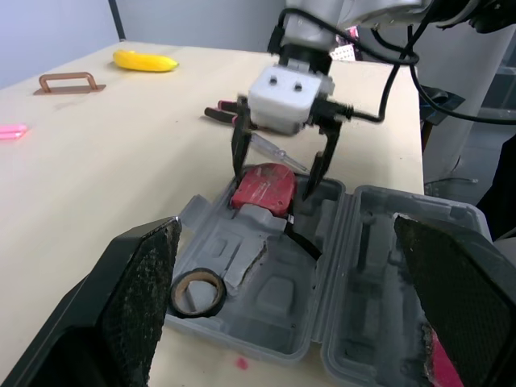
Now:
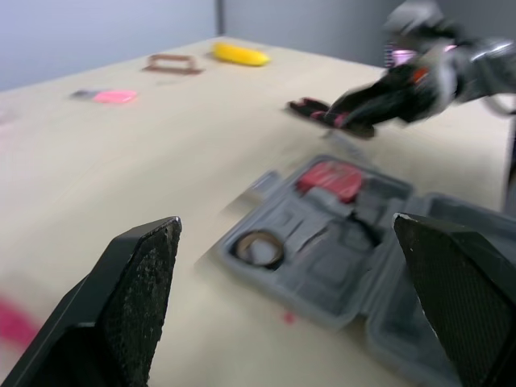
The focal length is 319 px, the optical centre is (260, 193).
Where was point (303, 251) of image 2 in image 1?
[245, 282]
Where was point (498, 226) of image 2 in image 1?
[424, 210]
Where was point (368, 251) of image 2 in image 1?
[310, 267]
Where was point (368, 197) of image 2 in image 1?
[301, 205]
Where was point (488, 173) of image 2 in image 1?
[405, 153]
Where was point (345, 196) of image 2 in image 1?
[279, 208]
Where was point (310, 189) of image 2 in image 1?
[241, 207]
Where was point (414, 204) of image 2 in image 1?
[345, 203]
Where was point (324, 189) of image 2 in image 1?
[256, 205]
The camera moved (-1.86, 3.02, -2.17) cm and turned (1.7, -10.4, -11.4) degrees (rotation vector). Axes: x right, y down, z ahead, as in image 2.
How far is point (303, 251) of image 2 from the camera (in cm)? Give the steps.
Same point in image 1: (245, 282)
Lens distortion: small
Without the rotation = (245, 282) rotated by (-1.7, 10.4, 11.4) degrees = (284, 294)
Shift in y = 294 - 251 = 43 px
Pixels from centre = 294 - 193 = 101 px
Depth = (focal length * move down - pixels from centre * move ahead) / shift = (319 * 3.02 - 101 * (-2.17)) / 43 = (963.38 - (-219.17)) / 43 = 1182.55 / 43 = 27.5 cm
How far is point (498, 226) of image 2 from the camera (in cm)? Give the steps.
Same point in image 1: (424, 210)
Lens distortion: small
Without the rotation = (424, 210) rotated by (-1.7, 10.4, 11.4) degrees = (497, 264)
Shift in y = 264 - 226 = 38 px
Pixels from centre = 264 - 193 = 71 px
Depth = (focal length * move down - pixels from centre * move ahead) / shift = (319 * 3.02 - 71 * (-2.17)) / 38 = (963.38 - (-154.07)) / 38 = 1117.45 / 38 = 29.4 cm
